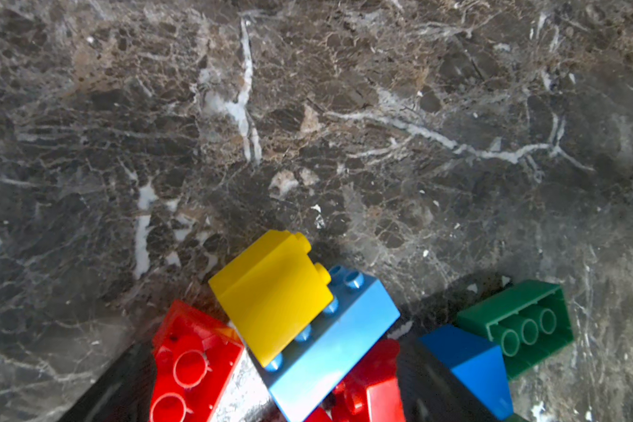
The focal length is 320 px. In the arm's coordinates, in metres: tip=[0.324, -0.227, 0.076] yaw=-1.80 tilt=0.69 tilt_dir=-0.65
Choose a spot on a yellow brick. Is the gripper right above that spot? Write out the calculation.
Yellow brick: at (271, 289)
Going straight down, the gripper lands at: (247, 325)
Offset right in the picture ≈ 0.010 m
Offset up in the picture ≈ 0.011 m
Picture right, in the arm's axes = (cos(yaw), sin(yaw)) = (cos(-1.80), sin(-1.80)) = (-0.227, -0.974)
Picture up, in the arm's axes = (-sin(yaw), cos(yaw)) = (0.974, -0.227)
Move = offset right · picture right + offset up · picture up = 0.010 · (-0.227, -0.974) + 0.011 · (0.974, -0.227) = (0.008, -0.012) m
New position = tip + move = (0.324, -0.227) + (0.008, -0.012) = (0.332, -0.239) m
Distance to move = √(0.008² + (-0.012)²) = 0.014 m
Lined up (within 0.02 m)? 0.014 < 0.02, so yes
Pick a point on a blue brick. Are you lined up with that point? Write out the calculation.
Blue brick: at (321, 356)
Going straight down, the gripper lands at: (247, 325)
Offset right in the picture ≈ 0.032 m
Offset up in the picture ≈ -0.015 m
Picture right, in the arm's axes = (cos(yaw), sin(yaw)) = (cos(-1.80), sin(-1.80)) = (-0.227, -0.974)
Picture up, in the arm's axes = (-sin(yaw), cos(yaw)) = (0.974, -0.227)
Move = offset right · picture right + offset up · picture up = 0.032 · (-0.227, -0.974) + (-0.015) · (0.974, -0.227) = (-0.022, -0.028) m
New position = tip + move = (0.324, -0.227) + (-0.022, -0.028) = (0.302, -0.255) m
Distance to move = √((-0.022)² + (-0.028)²) = 0.036 m
Lined up (within 0.02 m)? 0.036 ≥ 0.02, so no
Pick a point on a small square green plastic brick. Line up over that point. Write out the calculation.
Small square green plastic brick: at (520, 319)
Going straight down, the gripper lands at: (247, 325)
Offset right in the picture ≈ 0.164 m
Offset up in the picture ≈ -0.015 m
Picture right, in the arm's axes = (cos(yaw), sin(yaw)) = (cos(-1.80), sin(-1.80)) = (-0.227, -0.974)
Picture up, in the arm's axes = (-sin(yaw), cos(yaw)) = (0.974, -0.227)
Move = offset right · picture right + offset up · picture up = 0.164 · (-0.227, -0.974) + (-0.015) · (0.974, -0.227) = (-0.052, -0.156) m
New position = tip + move = (0.324, -0.227) + (-0.052, -0.156) = (0.272, -0.383) m
Distance to move = √((-0.052)² + (-0.156)²) = 0.164 m
Lined up before moving (within 0.02 m)? 0.164 ≥ 0.02, so no
